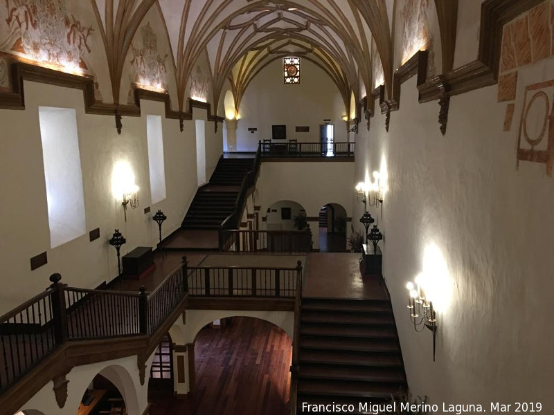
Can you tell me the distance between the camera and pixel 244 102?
2833cm

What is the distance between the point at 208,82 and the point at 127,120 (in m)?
8.59

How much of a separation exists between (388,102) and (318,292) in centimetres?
487

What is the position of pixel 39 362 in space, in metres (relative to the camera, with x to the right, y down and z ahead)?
(-3.18, 2.09, 5.85)

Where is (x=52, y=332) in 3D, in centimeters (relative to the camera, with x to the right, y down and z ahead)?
(-326, 181, 633)

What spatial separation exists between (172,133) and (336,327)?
892 cm

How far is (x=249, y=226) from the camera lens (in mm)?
21203

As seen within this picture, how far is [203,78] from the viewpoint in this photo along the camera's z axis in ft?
60.8

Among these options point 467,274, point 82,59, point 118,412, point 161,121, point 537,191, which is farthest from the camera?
point 161,121

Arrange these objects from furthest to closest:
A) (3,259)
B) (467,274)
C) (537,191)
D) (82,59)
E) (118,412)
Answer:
(118,412) → (82,59) → (3,259) → (467,274) → (537,191)

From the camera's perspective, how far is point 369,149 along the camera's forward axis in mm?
14977

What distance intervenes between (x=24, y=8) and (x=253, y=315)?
804cm

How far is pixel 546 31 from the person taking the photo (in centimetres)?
324

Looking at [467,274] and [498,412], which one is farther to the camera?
[467,274]

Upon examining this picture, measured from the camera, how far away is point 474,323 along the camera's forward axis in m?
4.64

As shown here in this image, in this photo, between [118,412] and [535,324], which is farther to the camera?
[118,412]

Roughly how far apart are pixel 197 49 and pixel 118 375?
11283 millimetres

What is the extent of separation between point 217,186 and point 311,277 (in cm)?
912

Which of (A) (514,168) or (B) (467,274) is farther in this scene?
(B) (467,274)

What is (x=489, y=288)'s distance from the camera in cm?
423

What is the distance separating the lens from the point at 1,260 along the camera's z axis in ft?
22.4

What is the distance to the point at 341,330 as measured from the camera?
984cm

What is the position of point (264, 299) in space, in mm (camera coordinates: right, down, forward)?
(-300, 2291, 10805)
